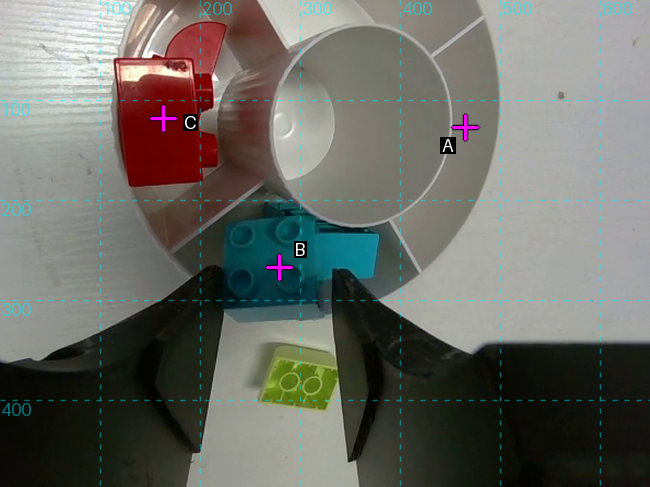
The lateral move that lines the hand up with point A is 7.9cm right.
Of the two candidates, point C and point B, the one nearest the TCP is point B.
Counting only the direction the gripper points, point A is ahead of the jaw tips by 6.8cm.
